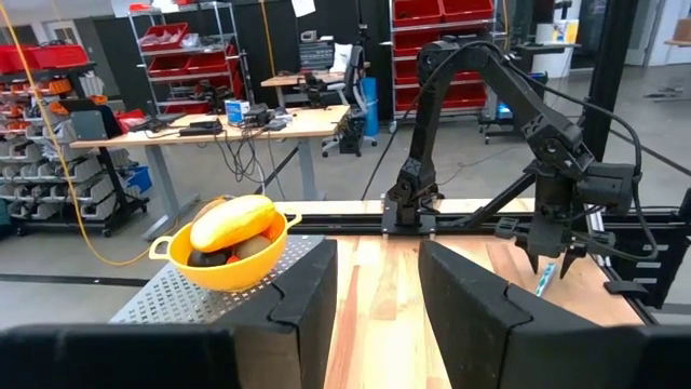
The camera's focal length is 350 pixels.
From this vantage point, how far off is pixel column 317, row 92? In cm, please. It's roughly 258.2 cm from the lens.
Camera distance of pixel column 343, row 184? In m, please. That's 3.275 m.
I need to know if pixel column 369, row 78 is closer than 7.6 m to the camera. Yes
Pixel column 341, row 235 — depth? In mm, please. Depth: 856 mm.
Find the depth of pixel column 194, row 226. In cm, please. It's about 42.1 cm away.
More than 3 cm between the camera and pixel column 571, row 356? Yes
